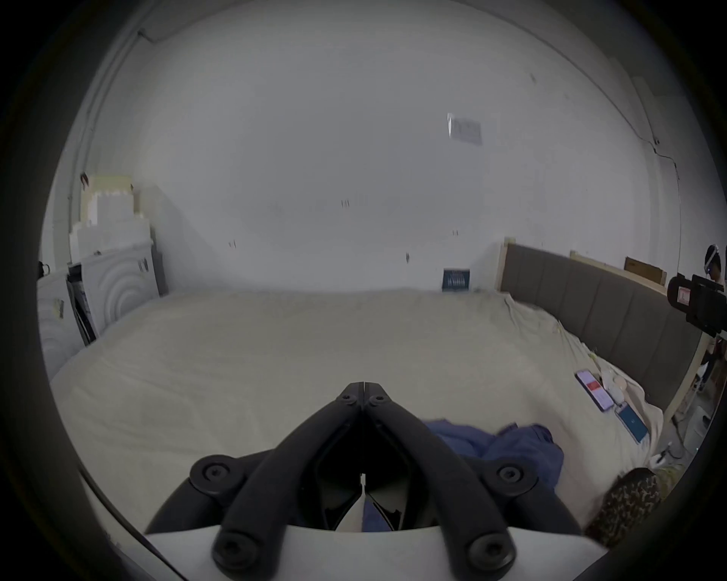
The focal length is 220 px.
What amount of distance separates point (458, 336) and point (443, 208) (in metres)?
0.730

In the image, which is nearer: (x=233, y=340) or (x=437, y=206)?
(x=233, y=340)

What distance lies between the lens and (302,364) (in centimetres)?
51.2

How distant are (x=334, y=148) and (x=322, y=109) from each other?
10.05 inches

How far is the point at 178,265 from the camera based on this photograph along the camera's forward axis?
1.056m

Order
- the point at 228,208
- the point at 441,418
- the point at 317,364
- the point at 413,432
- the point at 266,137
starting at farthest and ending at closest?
the point at 228,208
the point at 266,137
the point at 317,364
the point at 441,418
the point at 413,432

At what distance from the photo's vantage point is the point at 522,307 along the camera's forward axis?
819 millimetres

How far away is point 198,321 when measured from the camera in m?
0.670

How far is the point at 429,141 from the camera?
936 millimetres

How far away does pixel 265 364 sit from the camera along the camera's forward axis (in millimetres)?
496

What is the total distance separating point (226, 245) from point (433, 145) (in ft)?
4.181

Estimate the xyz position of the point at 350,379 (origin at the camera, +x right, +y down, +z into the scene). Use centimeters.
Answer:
(-3.3, 20.7, 47.3)

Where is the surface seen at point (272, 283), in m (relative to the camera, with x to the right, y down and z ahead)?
(-0.512, -0.041, 1.131)

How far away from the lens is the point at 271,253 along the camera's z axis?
1082 millimetres

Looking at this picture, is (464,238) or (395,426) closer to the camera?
(395,426)

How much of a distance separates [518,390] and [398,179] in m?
1.038

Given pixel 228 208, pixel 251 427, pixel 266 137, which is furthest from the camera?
pixel 228 208

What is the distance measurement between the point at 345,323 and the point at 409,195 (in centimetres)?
73.9

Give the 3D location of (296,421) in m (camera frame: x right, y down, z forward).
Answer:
(-0.128, 0.248, 0.347)

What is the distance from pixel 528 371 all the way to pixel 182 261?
1776mm

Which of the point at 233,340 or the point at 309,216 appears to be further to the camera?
the point at 309,216

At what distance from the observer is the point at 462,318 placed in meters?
0.785

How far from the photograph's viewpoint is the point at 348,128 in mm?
901
